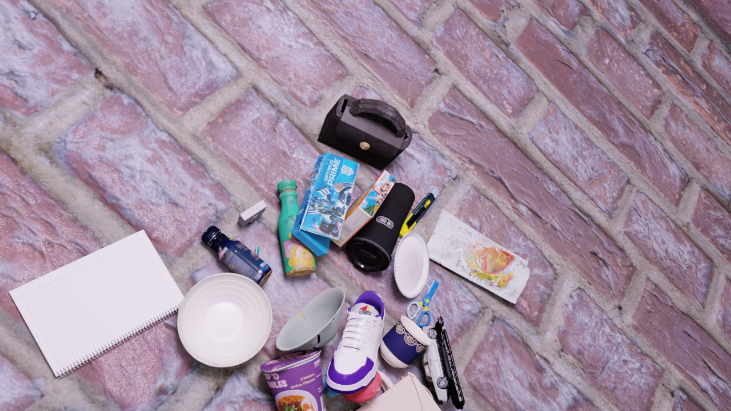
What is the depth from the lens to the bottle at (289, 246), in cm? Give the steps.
Edges: (285, 180), (301, 276)
Physical span across the line of sight ≈ 21.4 cm
Apparent span = √((301 − 285)² + (276 − 180)²) = 97 px
Focal length ≈ 520 px
Depth = focal length × physical span / apparent span = 520 × 21.4 / 97 = 114.7 cm
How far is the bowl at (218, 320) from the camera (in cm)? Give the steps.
Edges: (176, 320), (272, 320)
Physical span across the line of sight ≈ 18.7 cm
Apparent span = 272 − 176 = 96 px
Depth = focal length × physical span / apparent span = 520 × 18.7 / 96 = 101.3 cm
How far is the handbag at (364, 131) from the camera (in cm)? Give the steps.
Edges: (329, 111), (407, 147)
Physical span across the line of sight ≈ 20.2 cm
Apparent span = √((407 − 329)² + (147 − 111)²) = 86 px
Depth = focal length × physical span / apparent span = 520 × 20.2 / 86 = 122.1 cm
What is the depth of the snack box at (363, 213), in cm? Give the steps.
Edges: (393, 177), (333, 242)
Physical span across the line of sight ≈ 19.8 cm
Apparent span = √((393 − 333)² + (242 − 177)²) = 88 px
Depth = focal length × physical span / apparent span = 520 × 19.8 / 88 = 117.0 cm
